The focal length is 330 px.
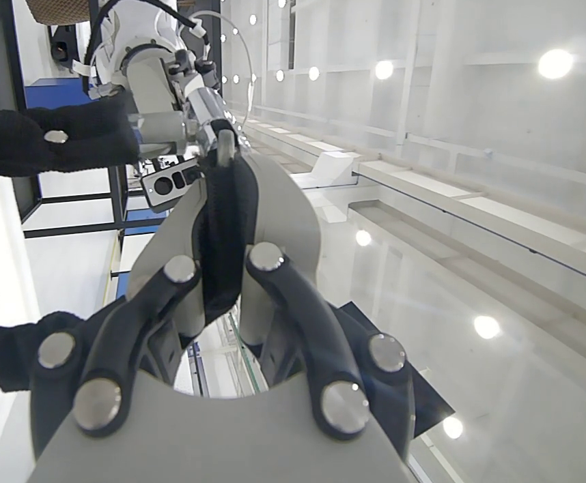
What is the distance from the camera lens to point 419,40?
13.865 ft

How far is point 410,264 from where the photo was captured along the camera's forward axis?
458.9 centimetres

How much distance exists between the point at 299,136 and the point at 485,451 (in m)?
4.830

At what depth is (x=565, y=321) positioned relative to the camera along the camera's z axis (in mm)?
3579

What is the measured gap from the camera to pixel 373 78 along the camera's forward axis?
4803mm

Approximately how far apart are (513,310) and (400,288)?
4.113 feet

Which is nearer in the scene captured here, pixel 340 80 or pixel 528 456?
pixel 528 456

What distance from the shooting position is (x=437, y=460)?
3590 millimetres

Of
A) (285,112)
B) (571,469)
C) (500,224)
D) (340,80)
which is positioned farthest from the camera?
(285,112)

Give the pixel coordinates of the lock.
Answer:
(226, 150)

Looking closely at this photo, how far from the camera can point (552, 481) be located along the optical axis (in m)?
3.209

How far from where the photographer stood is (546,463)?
3.270 m

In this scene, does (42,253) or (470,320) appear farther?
(470,320)

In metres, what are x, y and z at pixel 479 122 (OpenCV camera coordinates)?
(2.256, -1.428, 4.083)

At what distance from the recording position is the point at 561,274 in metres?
3.633

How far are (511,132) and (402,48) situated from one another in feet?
5.862

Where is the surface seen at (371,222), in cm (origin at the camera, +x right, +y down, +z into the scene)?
(113.2, -26.8, 500.3)

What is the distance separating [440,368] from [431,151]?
2.643 meters
